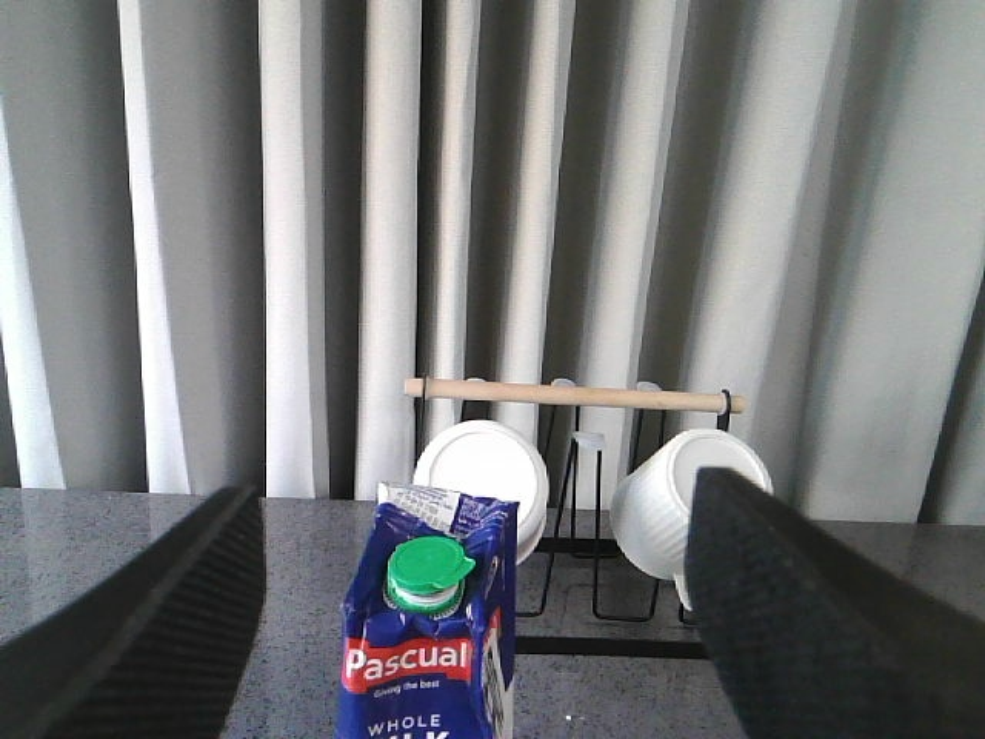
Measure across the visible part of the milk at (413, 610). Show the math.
True size ≈ 7.2 cm
Endpoints: (343, 606), (514, 616)
Size in pixels = √((514 - 343)² + (616 - 606)²) = 171 px
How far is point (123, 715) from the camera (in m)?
0.070
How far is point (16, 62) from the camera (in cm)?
58.1
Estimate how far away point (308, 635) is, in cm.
54.1
